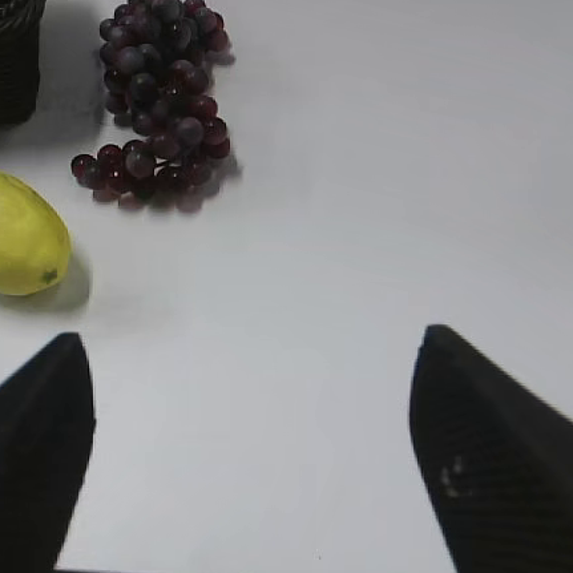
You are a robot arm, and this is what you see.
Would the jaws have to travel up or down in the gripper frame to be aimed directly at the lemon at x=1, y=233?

Down.

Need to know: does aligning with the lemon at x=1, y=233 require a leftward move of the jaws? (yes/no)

Yes.

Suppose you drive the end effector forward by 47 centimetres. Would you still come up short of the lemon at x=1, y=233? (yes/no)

No.

